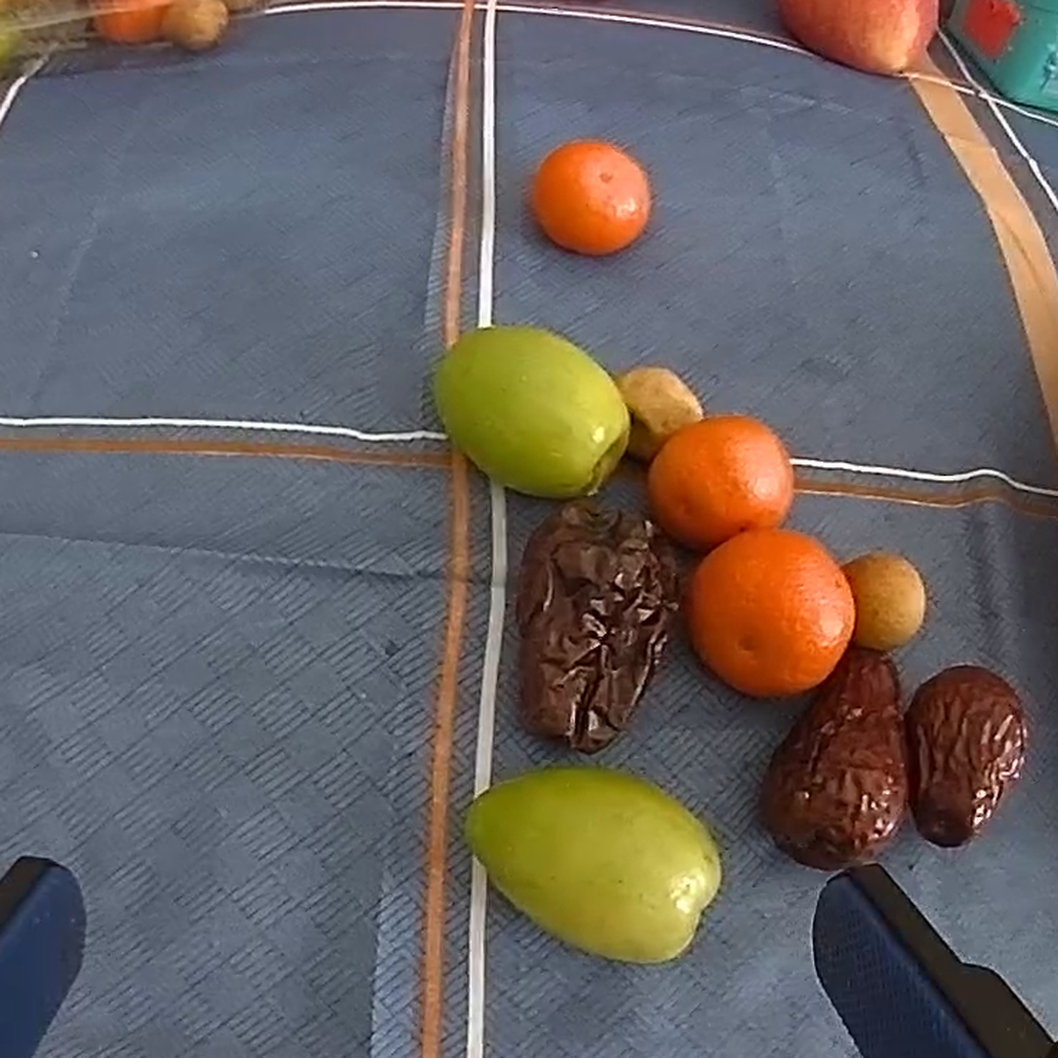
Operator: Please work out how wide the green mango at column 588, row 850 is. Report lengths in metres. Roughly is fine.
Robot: 0.03 m
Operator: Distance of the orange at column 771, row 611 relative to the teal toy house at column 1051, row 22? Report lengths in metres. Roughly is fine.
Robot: 0.34 m
